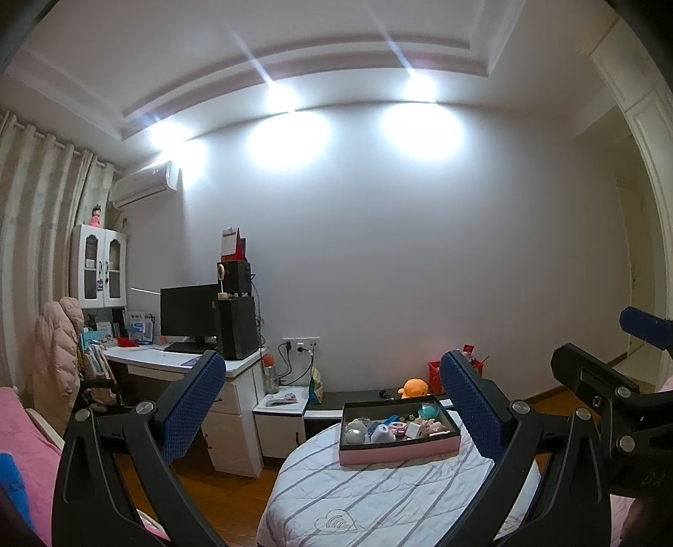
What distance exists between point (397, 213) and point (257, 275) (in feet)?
3.433

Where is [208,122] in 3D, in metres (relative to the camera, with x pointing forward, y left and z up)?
(1.757, 1.046, 1.322)

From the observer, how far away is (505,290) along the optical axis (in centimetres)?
157.1

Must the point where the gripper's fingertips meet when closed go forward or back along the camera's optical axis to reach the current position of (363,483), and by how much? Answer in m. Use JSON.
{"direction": "forward", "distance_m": 0.262}

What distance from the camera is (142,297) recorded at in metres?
1.866

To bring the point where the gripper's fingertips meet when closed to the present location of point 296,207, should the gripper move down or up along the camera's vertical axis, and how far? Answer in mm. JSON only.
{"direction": "up", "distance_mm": 514}

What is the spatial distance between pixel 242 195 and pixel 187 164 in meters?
0.723

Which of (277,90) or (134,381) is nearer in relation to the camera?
(277,90)

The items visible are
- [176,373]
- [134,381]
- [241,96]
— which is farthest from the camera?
[134,381]

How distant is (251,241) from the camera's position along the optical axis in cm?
176.1

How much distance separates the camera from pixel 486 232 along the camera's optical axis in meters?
1.608

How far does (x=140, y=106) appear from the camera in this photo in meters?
1.334

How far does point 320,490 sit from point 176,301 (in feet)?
5.484

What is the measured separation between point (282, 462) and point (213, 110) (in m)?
2.596

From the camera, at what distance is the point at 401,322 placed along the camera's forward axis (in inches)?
64.27

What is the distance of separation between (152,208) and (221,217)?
2.709 feet

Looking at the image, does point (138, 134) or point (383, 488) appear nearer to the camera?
point (383, 488)

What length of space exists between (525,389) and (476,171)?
5.799 feet

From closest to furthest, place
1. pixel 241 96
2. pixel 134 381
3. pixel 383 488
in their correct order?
pixel 383 488, pixel 241 96, pixel 134 381

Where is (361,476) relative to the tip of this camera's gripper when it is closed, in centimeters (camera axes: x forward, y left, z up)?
(28.4, -6.4, -37.6)

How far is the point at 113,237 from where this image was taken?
174.5 cm

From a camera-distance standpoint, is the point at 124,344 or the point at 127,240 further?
the point at 127,240

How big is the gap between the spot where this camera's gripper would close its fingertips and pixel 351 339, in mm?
1578

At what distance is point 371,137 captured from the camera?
1723mm

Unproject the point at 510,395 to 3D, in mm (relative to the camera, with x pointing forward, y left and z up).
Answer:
(1506, -1410, -928)

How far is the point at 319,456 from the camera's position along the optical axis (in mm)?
504

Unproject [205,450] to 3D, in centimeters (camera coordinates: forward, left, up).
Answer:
(138.8, 88.8, -123.3)
